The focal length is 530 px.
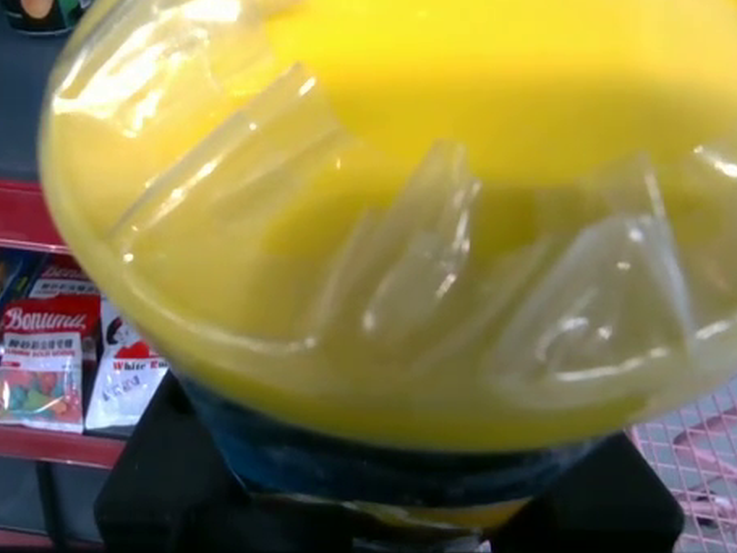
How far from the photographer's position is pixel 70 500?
922 millimetres

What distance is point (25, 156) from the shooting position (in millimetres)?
289

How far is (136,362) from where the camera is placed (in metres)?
0.632

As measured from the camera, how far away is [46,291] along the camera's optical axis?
68.2 cm

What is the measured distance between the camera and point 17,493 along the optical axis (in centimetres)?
91.5

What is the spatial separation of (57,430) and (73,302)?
0.536ft

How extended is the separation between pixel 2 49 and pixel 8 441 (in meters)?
0.474

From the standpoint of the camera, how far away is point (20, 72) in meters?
0.345

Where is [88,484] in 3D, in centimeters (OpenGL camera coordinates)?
(-51.7, -38.4, -93.4)

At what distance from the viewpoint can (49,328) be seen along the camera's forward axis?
2.082ft

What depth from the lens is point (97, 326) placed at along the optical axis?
2.138 feet

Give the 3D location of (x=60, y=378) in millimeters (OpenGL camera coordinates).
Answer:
(-378, -126, -618)

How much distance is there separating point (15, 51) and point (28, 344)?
0.401 meters

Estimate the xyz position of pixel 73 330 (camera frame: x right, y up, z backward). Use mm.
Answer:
(-370, -67, -633)

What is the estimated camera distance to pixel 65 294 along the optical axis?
2.217 ft

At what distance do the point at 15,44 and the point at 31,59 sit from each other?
30mm
